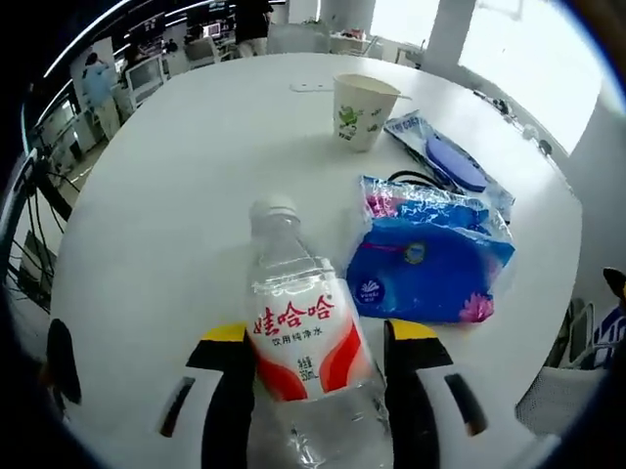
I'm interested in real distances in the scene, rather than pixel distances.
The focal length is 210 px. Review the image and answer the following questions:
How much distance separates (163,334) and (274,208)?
0.129m

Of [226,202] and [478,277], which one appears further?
[226,202]

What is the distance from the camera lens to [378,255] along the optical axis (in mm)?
129

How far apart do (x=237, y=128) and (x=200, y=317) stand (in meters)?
0.244

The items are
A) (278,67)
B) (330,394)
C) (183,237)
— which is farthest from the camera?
(278,67)

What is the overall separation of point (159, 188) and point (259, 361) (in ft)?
0.717

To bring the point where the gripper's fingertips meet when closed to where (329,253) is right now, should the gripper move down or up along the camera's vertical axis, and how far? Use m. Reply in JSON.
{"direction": "up", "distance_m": 0.034}

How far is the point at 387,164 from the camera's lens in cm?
22.4

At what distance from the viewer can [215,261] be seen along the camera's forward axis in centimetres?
14.5

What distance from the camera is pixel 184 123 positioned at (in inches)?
10.35

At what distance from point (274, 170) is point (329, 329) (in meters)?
0.170

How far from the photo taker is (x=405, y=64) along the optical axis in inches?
79.81

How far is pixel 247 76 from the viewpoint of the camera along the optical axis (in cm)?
40.7

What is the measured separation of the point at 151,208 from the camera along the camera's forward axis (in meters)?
0.166

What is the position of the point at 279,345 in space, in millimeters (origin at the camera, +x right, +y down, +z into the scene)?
(-16, 45, 72)

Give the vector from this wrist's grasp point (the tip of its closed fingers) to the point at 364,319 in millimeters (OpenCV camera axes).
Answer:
(34, 9, 7)

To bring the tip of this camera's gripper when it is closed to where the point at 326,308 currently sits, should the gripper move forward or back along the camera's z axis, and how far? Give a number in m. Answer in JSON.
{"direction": "back", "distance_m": 0.044}

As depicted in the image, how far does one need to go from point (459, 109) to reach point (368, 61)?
1.612 feet

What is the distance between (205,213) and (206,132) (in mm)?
160

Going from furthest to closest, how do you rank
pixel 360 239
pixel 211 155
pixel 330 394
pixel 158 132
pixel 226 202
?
pixel 158 132, pixel 211 155, pixel 226 202, pixel 360 239, pixel 330 394

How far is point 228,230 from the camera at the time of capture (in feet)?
0.527

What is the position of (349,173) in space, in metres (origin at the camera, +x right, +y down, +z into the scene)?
(0.032, -0.061, 0.208)

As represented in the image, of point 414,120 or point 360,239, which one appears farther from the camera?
point 414,120

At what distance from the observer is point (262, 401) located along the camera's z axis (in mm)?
95

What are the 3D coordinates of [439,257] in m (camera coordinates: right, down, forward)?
(0.085, 0.018, 0.127)

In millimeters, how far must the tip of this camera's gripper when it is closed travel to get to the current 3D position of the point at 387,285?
52
